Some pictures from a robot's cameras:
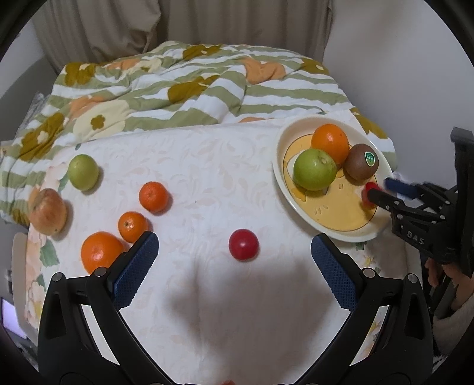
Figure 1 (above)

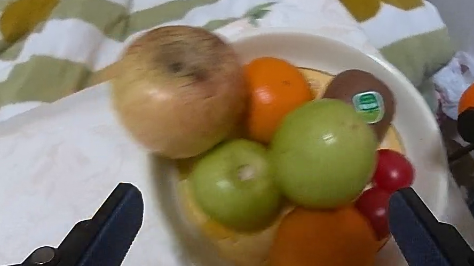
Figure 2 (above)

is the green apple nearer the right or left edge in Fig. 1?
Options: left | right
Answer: right
